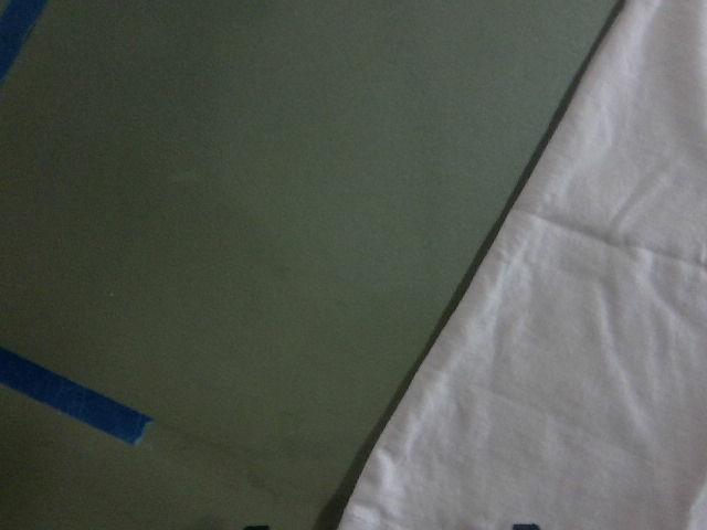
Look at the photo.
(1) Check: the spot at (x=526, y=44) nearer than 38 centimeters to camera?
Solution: yes
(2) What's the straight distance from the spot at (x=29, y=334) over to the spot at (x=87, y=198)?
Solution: 4.6 centimeters
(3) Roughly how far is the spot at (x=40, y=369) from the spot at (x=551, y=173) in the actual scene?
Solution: 17.7 centimeters
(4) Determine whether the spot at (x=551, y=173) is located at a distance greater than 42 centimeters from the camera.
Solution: no
